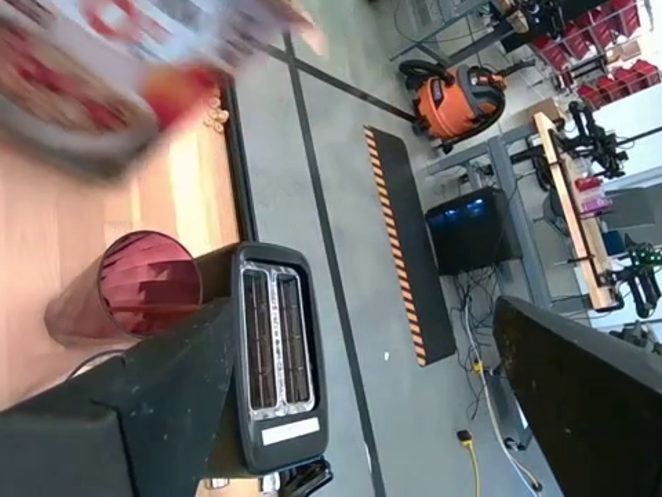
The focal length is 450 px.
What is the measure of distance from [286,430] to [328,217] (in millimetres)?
1850

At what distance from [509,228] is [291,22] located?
109.66 inches

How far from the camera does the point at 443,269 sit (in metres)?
3.004

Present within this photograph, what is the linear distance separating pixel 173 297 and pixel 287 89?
2.060 m

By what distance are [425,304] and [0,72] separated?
2.542 meters

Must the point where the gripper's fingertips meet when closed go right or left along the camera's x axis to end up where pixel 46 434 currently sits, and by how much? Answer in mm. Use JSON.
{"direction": "left", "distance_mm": 37}

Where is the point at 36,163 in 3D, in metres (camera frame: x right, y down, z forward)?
(-0.313, -0.090, 0.465)

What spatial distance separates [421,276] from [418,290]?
117mm

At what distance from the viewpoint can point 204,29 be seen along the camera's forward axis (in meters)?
0.366

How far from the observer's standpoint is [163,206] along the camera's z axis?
570mm

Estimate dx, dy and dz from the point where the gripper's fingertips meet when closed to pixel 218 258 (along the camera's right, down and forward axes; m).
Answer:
(-0.120, -0.007, 0.335)

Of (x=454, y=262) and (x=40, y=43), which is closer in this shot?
(x=40, y=43)

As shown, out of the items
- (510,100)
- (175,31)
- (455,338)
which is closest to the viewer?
(175,31)

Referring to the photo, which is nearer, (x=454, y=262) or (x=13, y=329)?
(x=13, y=329)

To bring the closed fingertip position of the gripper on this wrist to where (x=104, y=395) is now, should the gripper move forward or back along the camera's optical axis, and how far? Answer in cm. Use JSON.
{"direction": "back", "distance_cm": 4.8}

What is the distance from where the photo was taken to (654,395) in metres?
0.063

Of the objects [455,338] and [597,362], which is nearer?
[597,362]

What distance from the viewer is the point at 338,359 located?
2011 mm

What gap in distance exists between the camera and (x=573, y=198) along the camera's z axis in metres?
2.767

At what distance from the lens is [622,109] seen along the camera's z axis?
3661 millimetres

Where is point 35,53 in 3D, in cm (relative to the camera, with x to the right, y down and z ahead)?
(-26.0, -17.2, 38.3)

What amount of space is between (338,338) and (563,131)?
7.218ft

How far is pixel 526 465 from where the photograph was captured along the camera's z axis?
307.0cm

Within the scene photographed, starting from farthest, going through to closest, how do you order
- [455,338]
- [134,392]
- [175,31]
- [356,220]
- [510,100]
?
[510,100] → [455,338] → [356,220] → [175,31] → [134,392]

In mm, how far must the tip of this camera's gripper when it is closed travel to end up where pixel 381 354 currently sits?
2226

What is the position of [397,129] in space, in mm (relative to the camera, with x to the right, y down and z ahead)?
(466, -834, 3129)

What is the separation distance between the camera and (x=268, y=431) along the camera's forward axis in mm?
405
